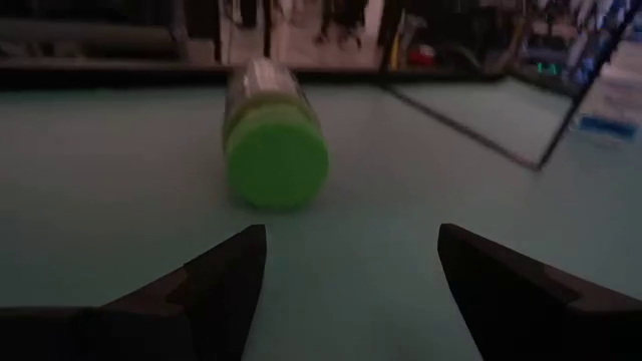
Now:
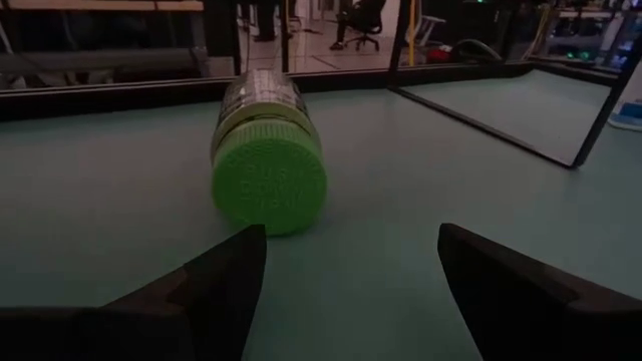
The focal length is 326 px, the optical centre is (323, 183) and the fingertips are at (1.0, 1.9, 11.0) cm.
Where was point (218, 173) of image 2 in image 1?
[232, 159]
